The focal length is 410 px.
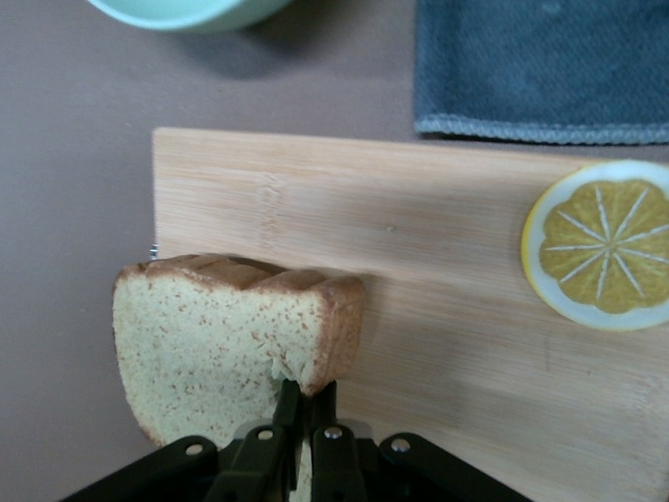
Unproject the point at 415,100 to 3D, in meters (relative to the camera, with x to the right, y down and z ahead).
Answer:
(0.030, -0.058, 0.156)

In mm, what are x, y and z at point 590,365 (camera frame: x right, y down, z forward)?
(94, 42, 149)

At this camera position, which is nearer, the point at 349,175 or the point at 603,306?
the point at 603,306

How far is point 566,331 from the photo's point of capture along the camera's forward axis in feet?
0.492

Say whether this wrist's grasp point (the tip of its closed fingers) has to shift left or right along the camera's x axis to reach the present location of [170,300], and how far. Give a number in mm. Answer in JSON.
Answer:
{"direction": "left", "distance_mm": 54}

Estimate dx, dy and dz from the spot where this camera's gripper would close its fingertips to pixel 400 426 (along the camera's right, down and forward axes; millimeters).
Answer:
(40, 19, 20)

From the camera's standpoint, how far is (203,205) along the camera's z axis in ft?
0.653

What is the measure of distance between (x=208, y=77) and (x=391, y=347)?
156mm

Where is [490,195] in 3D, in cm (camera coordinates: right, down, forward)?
(5.7, -2.1, 15.1)

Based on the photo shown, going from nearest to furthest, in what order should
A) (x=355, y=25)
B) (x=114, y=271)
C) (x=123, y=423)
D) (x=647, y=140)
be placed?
(x=647, y=140) < (x=355, y=25) < (x=114, y=271) < (x=123, y=423)

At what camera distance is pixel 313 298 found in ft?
0.449

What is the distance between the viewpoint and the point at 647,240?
13.2 cm

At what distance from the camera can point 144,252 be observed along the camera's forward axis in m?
0.235

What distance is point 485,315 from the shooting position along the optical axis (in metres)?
0.160

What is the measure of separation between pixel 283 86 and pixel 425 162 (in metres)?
0.076

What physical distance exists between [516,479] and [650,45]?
16.9 cm

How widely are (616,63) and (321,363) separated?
0.143 m

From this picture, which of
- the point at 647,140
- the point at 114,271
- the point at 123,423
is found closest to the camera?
the point at 647,140

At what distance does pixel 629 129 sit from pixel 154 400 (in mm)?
210

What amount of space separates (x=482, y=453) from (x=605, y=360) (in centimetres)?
6.4

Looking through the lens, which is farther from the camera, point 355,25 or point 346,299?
point 355,25

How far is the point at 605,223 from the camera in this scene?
0.135 meters

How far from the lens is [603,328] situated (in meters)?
0.143

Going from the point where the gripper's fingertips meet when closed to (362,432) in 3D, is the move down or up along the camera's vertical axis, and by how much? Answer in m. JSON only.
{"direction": "down", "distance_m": 0.020}

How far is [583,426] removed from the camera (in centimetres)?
15.4

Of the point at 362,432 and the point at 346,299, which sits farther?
the point at 362,432

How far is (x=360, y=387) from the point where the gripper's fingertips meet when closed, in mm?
32
